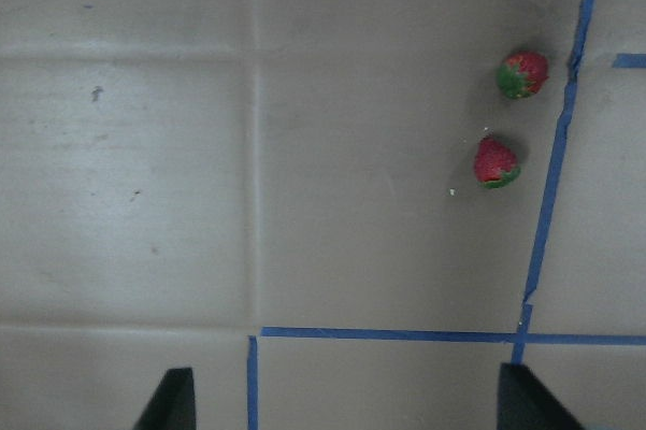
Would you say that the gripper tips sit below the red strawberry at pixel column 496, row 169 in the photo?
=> yes
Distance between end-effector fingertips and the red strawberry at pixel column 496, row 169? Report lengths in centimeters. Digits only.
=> 25
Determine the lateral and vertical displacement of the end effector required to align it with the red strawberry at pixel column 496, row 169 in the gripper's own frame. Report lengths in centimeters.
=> right by 12, up by 6
